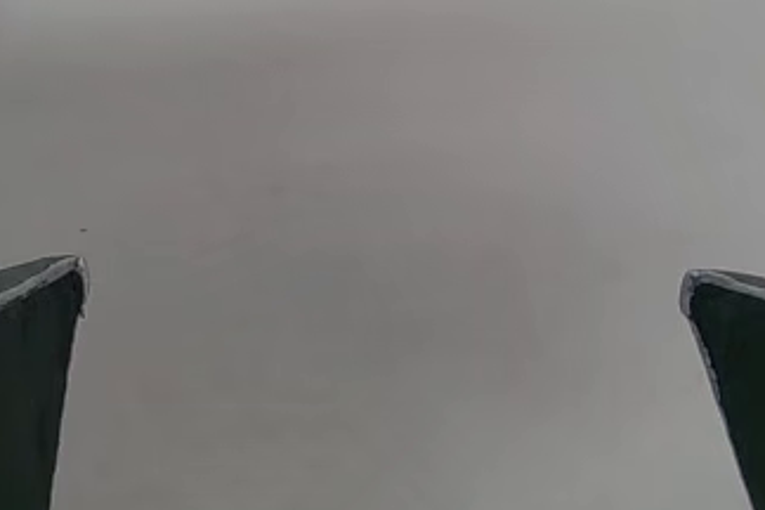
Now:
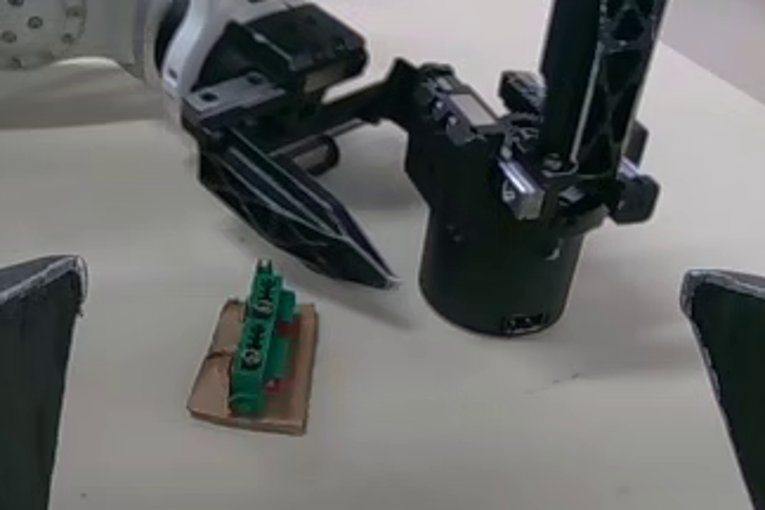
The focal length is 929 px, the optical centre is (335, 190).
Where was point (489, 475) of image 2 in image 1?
[150, 48]
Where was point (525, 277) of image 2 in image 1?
moved
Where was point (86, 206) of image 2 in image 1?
out of view
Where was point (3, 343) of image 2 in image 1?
on the gripper
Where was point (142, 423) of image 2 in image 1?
out of view
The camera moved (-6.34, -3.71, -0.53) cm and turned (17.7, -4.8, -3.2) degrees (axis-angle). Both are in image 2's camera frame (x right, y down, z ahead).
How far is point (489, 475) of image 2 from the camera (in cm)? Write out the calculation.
In image 1: (150, 48)
Lens distortion: small
Corrected for the turn = (150, 48) rotated by (-17.7, 4.8, 3.2) degrees = (230, 329)
Shift in x = 230 - 489 = -259 px
Pixels from centre = 230 - 335 = -105 px
Depth = (focal length × move right - pixels from centre × move ahead) / shift = (929 × (-6.34) - (-105) × (-0.53)) / (-259) = (-5889.86 - 55.65) / (-259) = -5945.51 / (-259) = 23.0 cm
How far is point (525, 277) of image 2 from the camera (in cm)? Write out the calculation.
In image 1: it moved, so can't triangulate
Estimated depth ≈ 26.4 cm
